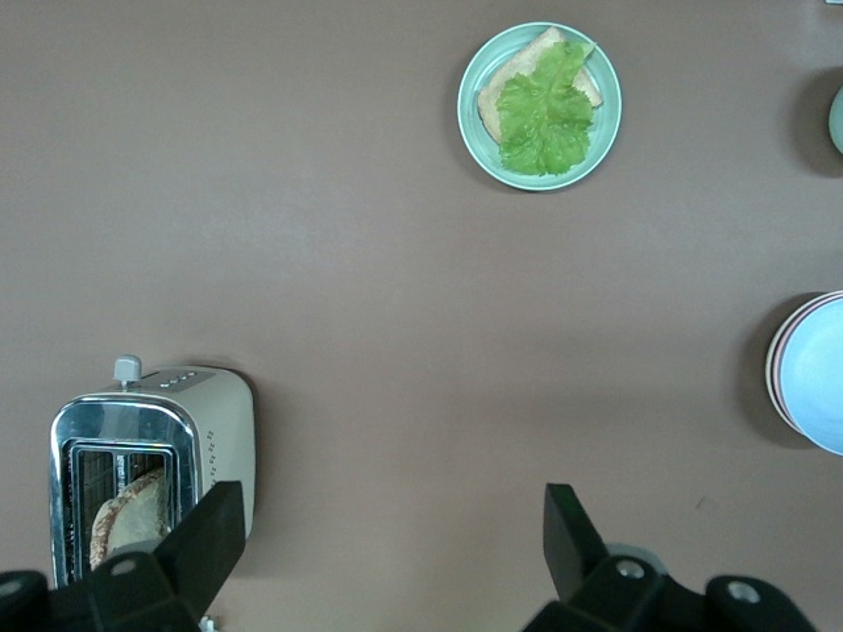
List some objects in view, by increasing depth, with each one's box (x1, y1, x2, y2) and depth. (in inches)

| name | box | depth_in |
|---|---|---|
| bread slice | [90, 469, 167, 569] | 19.5 |
| silver toaster | [50, 356, 256, 587] | 19.7 |
| bread slice | [478, 26, 602, 144] | 23.9 |
| green lettuce leaf | [497, 41, 594, 175] | 24.0 |
| light blue plate | [457, 22, 622, 191] | 24.3 |
| light blue plate | [780, 299, 843, 456] | 25.5 |

